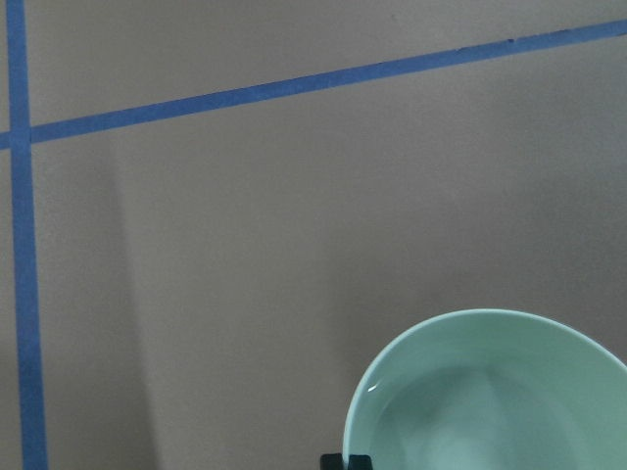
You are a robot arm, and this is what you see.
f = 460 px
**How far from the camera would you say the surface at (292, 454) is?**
I'd estimate 0.19 m.

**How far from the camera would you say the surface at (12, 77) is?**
I'd estimate 0.24 m.

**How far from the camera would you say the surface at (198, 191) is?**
I'd estimate 0.22 m.

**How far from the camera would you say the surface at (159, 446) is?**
I'd estimate 0.19 m.

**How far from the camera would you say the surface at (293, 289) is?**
I'd estimate 0.21 m.

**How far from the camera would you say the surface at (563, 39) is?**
I'd estimate 0.25 m.

